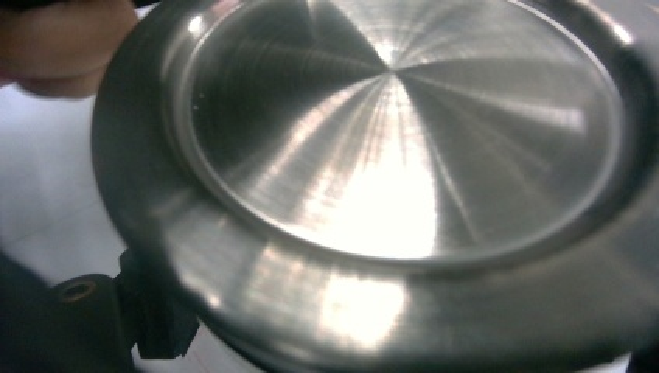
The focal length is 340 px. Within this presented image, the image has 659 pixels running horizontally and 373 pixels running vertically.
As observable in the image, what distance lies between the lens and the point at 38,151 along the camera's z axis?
24.4 cm

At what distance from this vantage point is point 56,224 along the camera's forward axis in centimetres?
20.5

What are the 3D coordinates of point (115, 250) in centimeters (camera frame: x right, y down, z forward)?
(-12.1, 3.6, 19.2)

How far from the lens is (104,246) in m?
0.194

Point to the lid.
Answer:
(403, 156)

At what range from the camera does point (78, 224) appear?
20.4cm

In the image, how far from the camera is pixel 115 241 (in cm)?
19.5

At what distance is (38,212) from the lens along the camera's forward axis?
0.693ft

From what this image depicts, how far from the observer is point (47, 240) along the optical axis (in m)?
0.199

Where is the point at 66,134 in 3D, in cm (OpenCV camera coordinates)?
(-19.8, -4.0, 25.3)

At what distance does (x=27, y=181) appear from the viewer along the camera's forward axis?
0.746 ft
